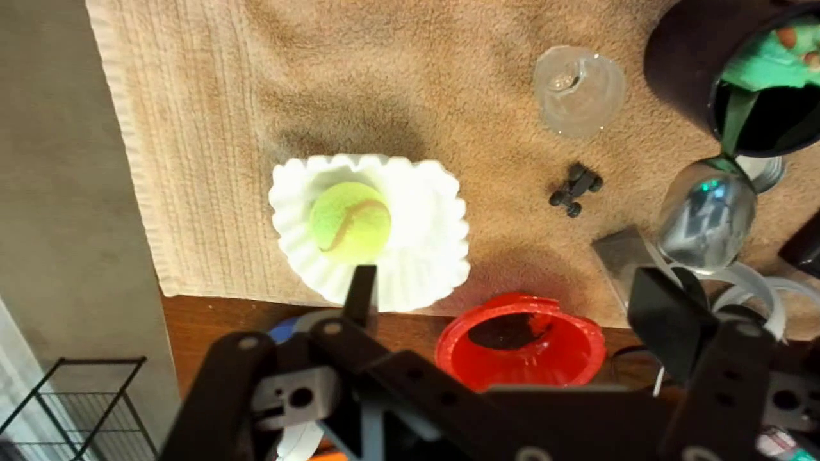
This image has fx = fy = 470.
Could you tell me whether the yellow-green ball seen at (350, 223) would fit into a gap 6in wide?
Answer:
yep
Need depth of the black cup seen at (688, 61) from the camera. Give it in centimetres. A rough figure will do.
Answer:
approx. 28cm
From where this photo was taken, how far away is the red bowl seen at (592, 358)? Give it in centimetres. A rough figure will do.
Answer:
approx. 42cm
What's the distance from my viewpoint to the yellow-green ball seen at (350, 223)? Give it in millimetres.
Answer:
approx. 340mm
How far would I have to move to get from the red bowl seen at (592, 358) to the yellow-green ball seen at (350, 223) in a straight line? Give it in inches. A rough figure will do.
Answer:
approx. 10in
